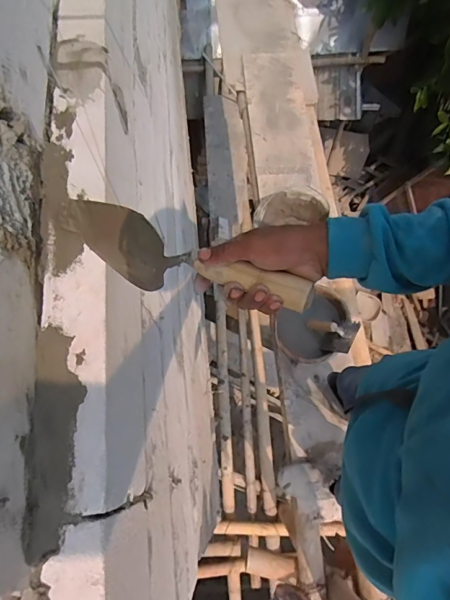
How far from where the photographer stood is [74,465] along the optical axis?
0.424 m

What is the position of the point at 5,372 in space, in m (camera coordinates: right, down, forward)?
(-0.208, 0.069, 0.395)

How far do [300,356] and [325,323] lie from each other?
0.123m

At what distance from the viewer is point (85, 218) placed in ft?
1.586

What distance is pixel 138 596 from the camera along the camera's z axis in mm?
500

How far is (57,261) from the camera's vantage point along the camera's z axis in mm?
506

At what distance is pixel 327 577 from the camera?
1183 millimetres

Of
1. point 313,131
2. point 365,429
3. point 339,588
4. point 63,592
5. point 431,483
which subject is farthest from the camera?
point 313,131

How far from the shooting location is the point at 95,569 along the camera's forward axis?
39.3 cm

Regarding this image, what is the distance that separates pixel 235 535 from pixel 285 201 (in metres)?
2.131

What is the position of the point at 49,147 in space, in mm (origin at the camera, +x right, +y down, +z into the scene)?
(-235, -205, 558)

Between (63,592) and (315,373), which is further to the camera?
(315,373)

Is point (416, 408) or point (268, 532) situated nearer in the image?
point (416, 408)

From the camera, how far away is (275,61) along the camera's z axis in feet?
5.657

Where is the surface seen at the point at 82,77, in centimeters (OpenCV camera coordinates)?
(-20.5, -32.1, 59.9)

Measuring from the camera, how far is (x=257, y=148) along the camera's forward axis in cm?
160.8

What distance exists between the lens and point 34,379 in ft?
1.469

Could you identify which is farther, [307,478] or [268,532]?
[268,532]

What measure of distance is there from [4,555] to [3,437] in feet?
0.319

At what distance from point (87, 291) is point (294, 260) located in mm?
247

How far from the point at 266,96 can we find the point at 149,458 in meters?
1.520

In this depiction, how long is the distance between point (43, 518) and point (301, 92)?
5.782 ft

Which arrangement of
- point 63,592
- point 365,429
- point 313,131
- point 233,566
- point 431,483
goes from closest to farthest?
point 431,483 < point 63,592 < point 365,429 < point 313,131 < point 233,566
